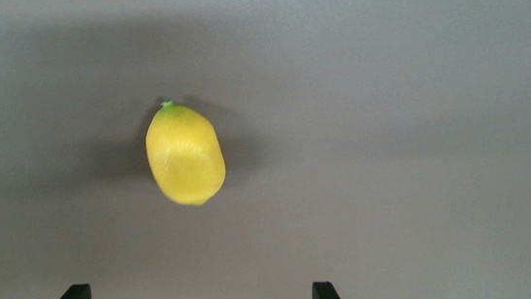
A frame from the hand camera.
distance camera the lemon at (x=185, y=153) 29.5 cm
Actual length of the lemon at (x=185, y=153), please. 9.0 cm
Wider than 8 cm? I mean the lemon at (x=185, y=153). No
